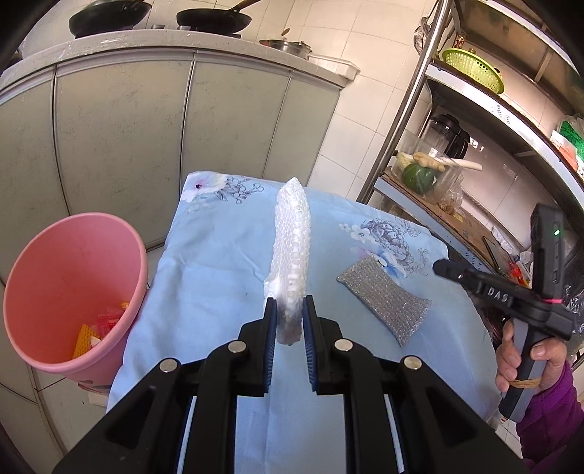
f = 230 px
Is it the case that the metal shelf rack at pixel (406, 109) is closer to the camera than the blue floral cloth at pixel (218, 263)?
no
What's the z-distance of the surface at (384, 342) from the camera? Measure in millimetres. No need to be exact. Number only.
235
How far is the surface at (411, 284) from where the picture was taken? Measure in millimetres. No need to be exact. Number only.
331
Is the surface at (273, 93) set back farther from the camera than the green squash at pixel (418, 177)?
yes
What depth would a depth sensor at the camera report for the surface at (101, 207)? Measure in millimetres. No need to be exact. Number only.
495
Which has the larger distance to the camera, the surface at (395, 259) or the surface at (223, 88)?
surface at (223, 88)
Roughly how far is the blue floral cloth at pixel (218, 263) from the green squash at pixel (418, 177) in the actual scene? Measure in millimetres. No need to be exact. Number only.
572
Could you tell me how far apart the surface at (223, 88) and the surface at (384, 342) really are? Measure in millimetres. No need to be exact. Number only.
759
